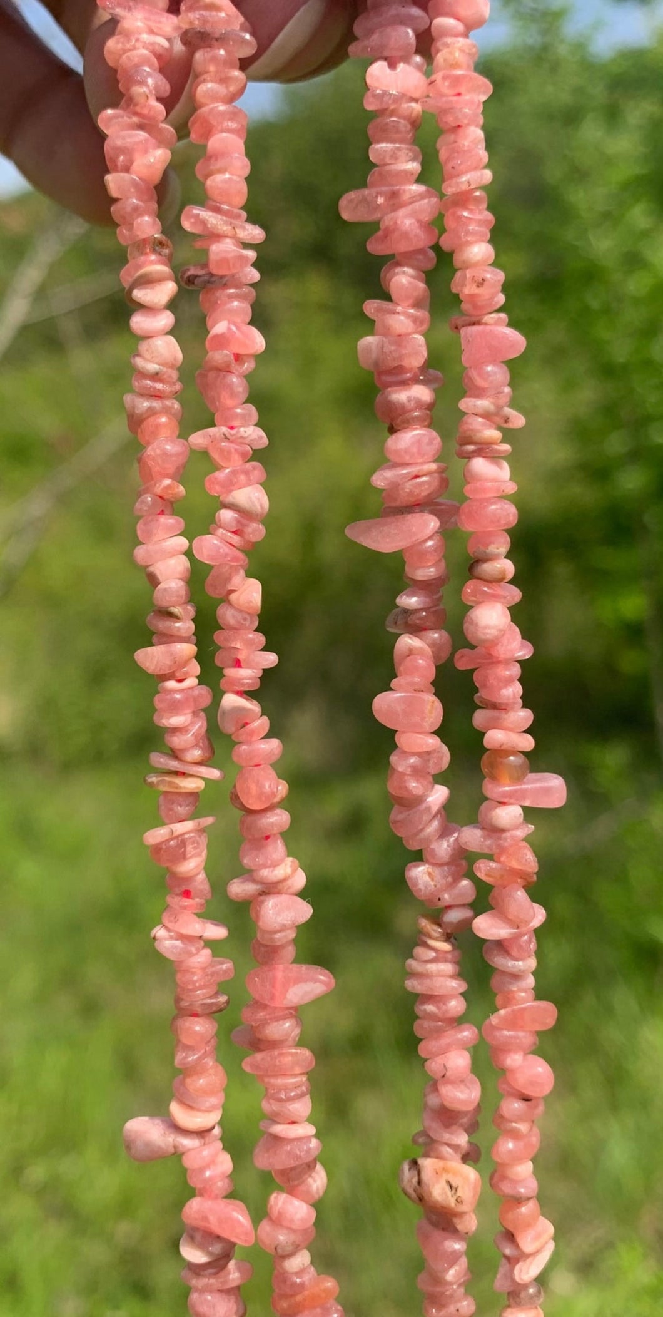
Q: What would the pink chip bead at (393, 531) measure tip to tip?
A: About 1.2 cm.
